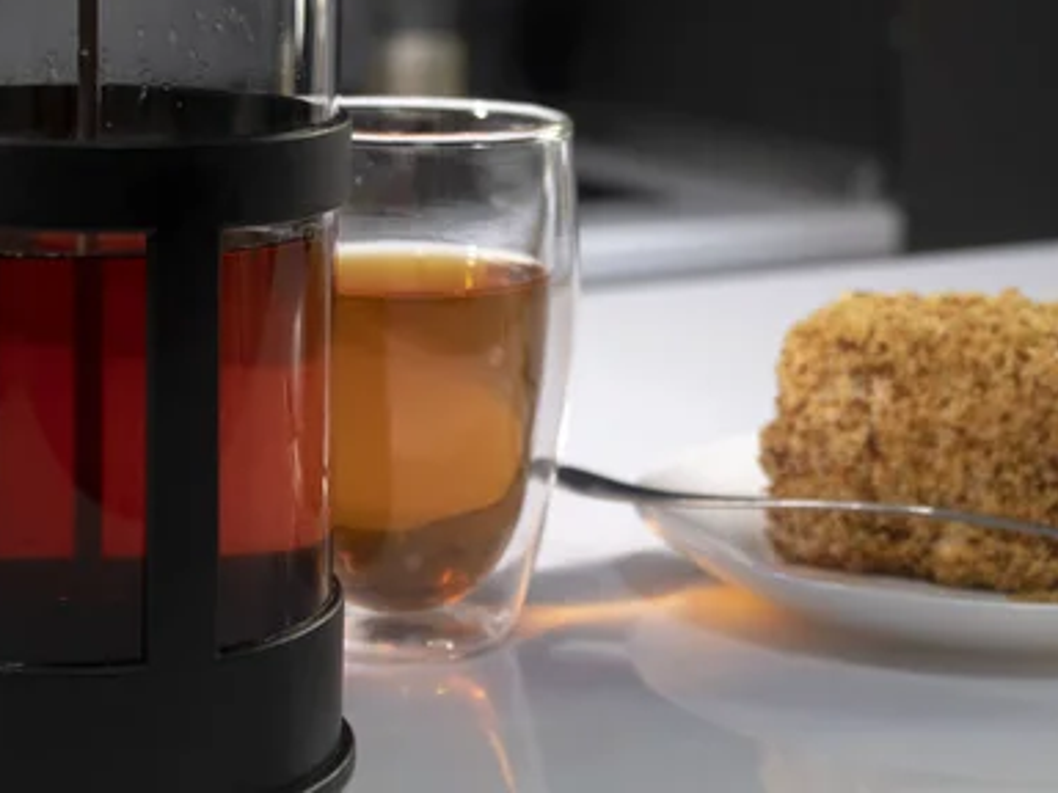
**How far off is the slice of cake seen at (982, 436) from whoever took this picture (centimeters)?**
78.0 centimeters

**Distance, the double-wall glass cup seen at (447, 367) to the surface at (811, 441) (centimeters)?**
9.3 centimeters

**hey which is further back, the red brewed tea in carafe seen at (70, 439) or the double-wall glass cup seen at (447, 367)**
the double-wall glass cup

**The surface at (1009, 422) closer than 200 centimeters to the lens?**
yes

